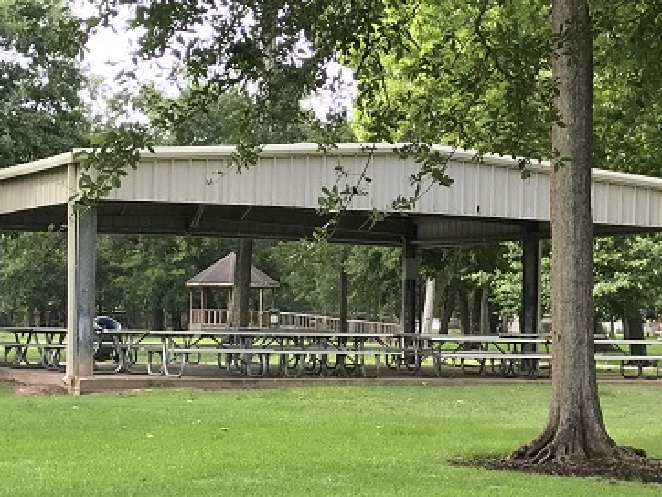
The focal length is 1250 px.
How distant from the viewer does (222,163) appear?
1869 centimetres

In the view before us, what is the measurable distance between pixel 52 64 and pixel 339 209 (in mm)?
22107

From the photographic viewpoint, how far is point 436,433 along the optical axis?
12572 mm

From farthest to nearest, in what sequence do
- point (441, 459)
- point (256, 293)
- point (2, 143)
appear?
1. point (256, 293)
2. point (2, 143)
3. point (441, 459)

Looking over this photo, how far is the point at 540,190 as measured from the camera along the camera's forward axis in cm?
2059

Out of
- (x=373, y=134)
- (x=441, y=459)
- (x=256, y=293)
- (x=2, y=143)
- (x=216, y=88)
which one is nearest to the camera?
(x=216, y=88)

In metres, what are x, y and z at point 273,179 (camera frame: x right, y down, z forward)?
(-0.86, -1.03, 18.90)

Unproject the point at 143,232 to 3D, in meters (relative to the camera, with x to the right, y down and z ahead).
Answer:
(-3.80, -0.31, 25.75)

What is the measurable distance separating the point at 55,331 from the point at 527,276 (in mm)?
8907

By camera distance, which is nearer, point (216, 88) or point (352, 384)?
point (216, 88)

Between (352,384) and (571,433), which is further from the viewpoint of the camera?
(352,384)

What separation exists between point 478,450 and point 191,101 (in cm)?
646

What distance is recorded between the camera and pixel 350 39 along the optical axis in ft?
19.9

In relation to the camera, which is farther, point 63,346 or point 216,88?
point 63,346

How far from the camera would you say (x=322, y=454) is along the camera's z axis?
35.1 ft

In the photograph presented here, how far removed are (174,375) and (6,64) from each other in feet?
32.9

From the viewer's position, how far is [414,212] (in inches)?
823

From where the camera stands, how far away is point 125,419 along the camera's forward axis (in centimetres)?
1367

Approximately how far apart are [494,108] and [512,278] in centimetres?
2821

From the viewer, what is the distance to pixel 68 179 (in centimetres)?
1739

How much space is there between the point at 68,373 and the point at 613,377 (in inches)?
417

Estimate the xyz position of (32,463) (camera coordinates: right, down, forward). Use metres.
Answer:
(-2.34, 1.69, 9.95)

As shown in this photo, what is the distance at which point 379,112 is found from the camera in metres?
6.89
